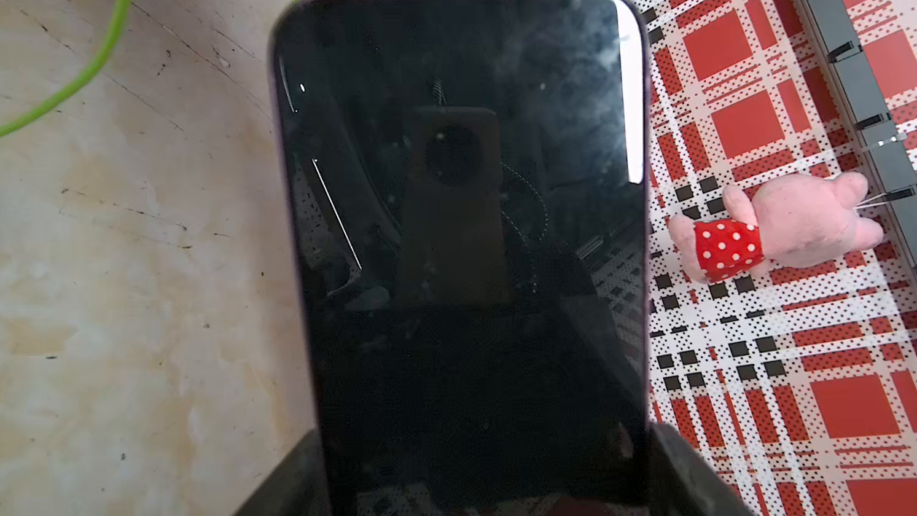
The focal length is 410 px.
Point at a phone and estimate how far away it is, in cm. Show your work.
Location: (462, 104)
Edges: (302, 297), (645, 292)
Apparent size = √((645 - 302)² + (297 - 292)²) = 343 px
Real size ≈ 7.2 cm
Depth = focal length × real size / apparent size = 410 × 7.2 / 343 = 8.6 cm
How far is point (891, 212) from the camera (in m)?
0.464
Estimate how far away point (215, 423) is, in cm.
22.1
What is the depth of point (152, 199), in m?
0.228
